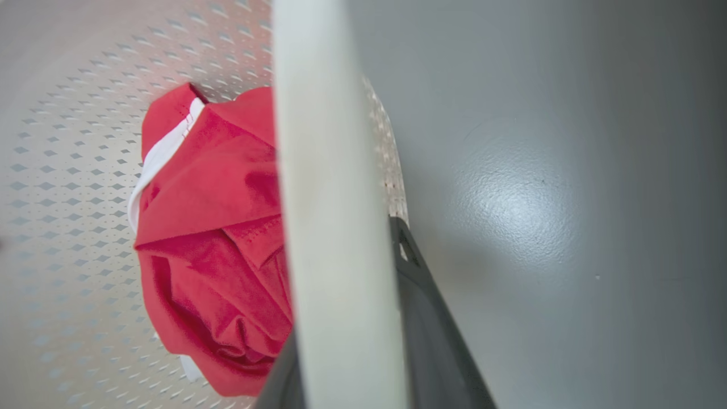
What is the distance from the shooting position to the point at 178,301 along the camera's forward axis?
0.465 ft

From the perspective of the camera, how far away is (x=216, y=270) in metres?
0.125

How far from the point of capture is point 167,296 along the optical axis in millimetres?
142
